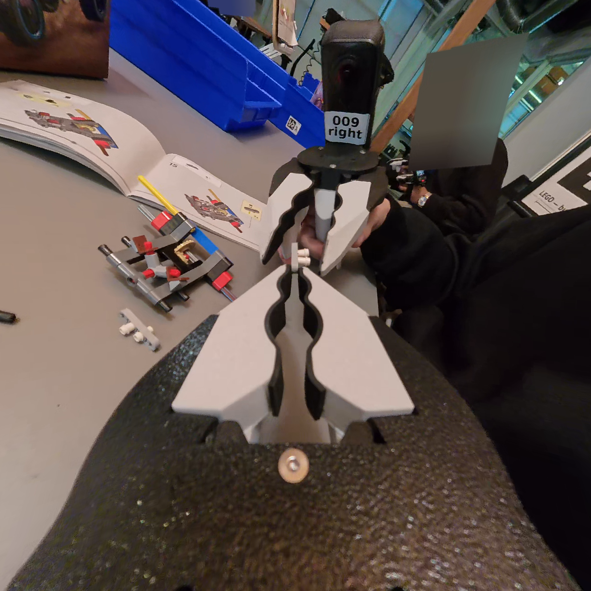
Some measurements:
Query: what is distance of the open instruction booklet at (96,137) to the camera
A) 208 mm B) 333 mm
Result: A
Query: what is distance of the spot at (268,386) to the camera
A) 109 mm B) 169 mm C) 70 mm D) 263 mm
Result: C
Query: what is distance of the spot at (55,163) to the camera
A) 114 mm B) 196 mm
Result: B
